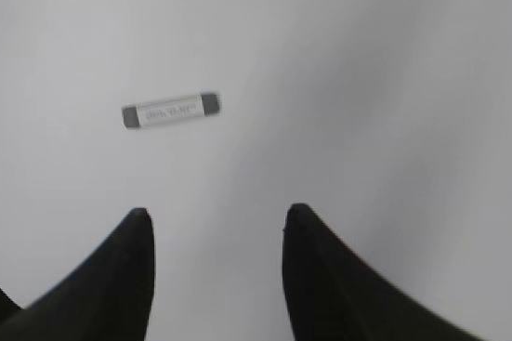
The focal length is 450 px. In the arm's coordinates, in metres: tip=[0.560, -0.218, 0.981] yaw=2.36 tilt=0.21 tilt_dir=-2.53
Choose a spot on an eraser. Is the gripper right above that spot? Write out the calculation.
Eraser: pixel (171, 111)
Going straight down, the gripper lands at: (206, 118)
Offset right in the picture ≈ -0.023 m
Offset up in the picture ≈ 0.006 m
Picture right, in the arm's axes = (cos(yaw), sin(yaw)) = (cos(2.36), sin(2.36)) = (-0.710, 0.704)
Picture up, in the arm's axes = (-sin(yaw), cos(yaw)) = (-0.704, -0.710)
Move = offset right × picture right + offset up × picture up = -0.023 × (-0.710, 0.704) + 0.006 × (-0.704, -0.710) = (0.012, -0.020) m
New position = tip + move = (0.560, -0.218) + (0.012, -0.020) = (0.572, -0.238) m
Length of the move = √(0.012² + (-0.020)²) = 0.023 m
Lined up (within 0.02 m)? 0.023 ≥ 0.02, so no
